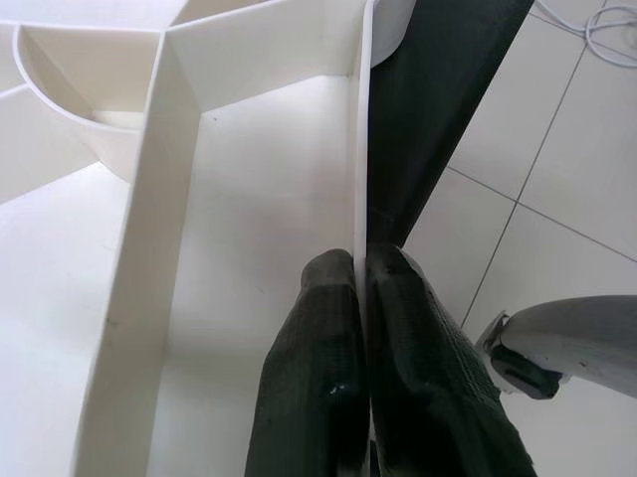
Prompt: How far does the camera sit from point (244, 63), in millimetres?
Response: about 164 mm

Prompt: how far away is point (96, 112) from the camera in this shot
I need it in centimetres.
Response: about 17.1 cm

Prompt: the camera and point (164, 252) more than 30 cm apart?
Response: no

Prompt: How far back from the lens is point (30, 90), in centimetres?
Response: about 15.0 cm

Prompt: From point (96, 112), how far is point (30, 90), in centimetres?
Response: about 2.5 cm

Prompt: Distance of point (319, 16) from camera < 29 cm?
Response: yes

